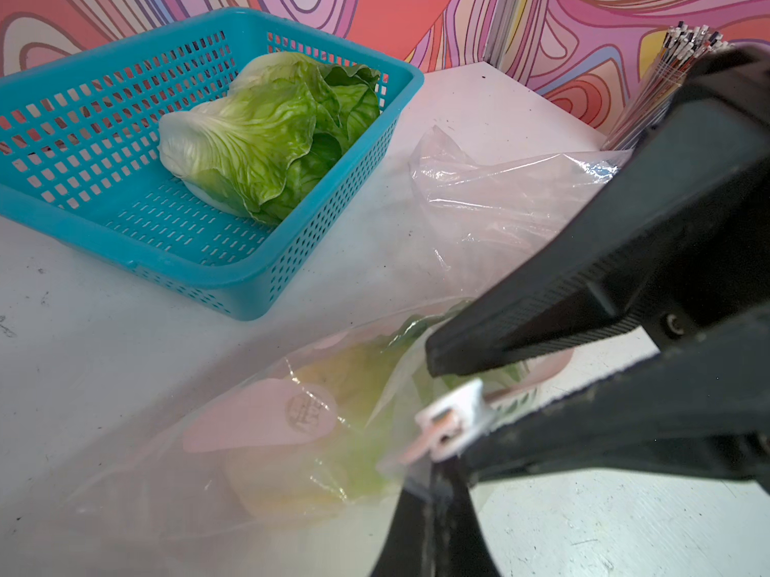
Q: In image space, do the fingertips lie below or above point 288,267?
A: In the frame, the fingertips are below point 288,267.
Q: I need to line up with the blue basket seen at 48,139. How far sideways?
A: Something like 0.31 meters to the left.
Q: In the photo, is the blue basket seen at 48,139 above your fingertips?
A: Yes.
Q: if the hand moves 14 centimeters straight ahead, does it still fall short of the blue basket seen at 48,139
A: yes
